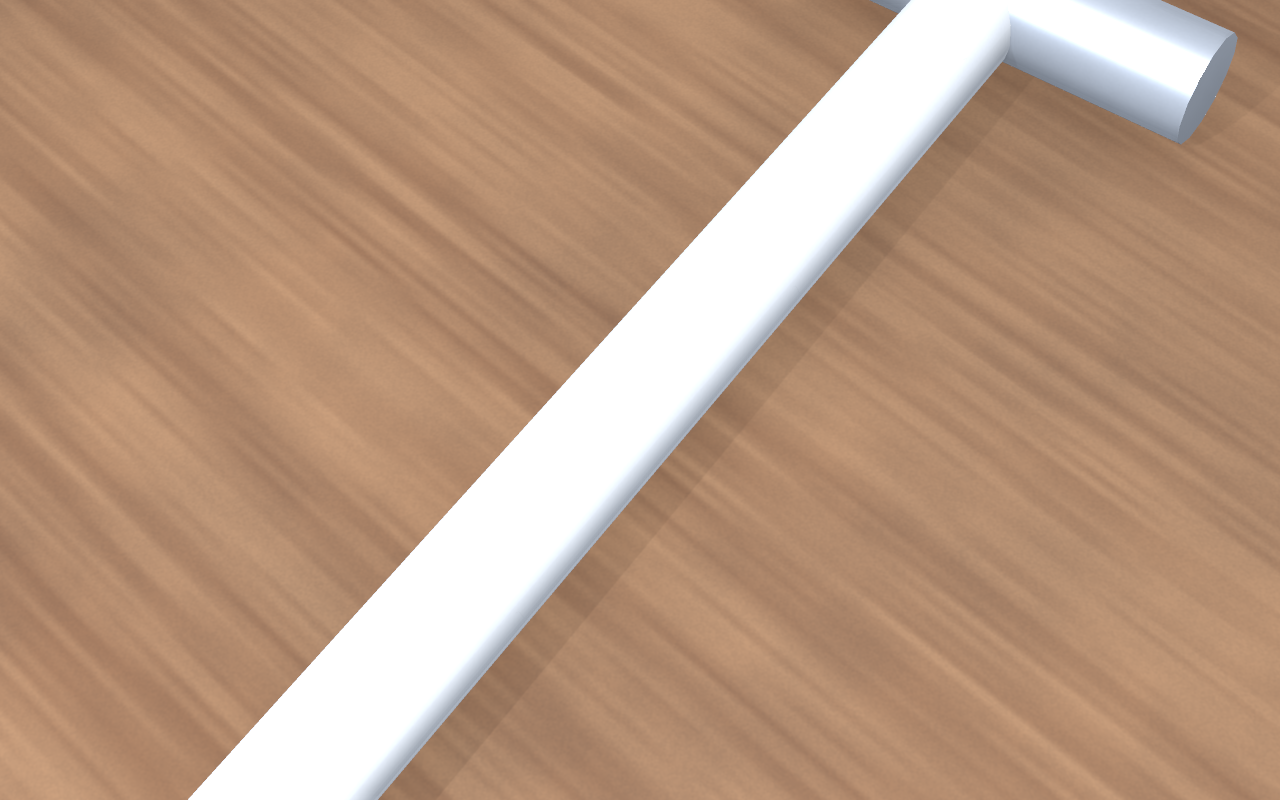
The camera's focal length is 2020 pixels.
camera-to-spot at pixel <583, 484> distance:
37.8 centimetres.
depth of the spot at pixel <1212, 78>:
44.8 centimetres.
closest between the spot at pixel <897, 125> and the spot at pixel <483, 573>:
The spot at pixel <483, 573>.
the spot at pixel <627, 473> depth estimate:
38.5 centimetres.
